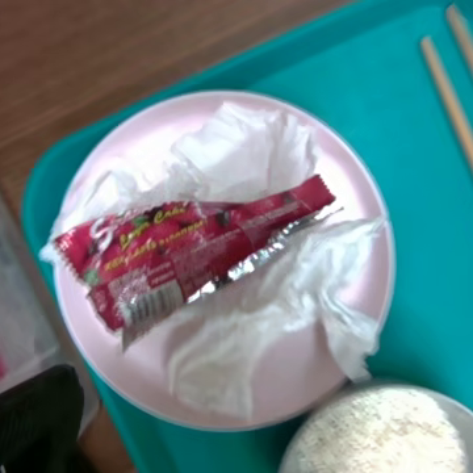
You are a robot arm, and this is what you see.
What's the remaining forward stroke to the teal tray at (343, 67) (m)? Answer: Roughly 0.19 m ahead of the tips.
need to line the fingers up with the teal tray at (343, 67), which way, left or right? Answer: Going by the photo, right.
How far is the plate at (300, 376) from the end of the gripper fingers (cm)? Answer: Close to 15 cm.
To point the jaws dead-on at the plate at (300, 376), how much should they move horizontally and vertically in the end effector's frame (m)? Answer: Shift 0.01 m to the right and 0.11 m down.
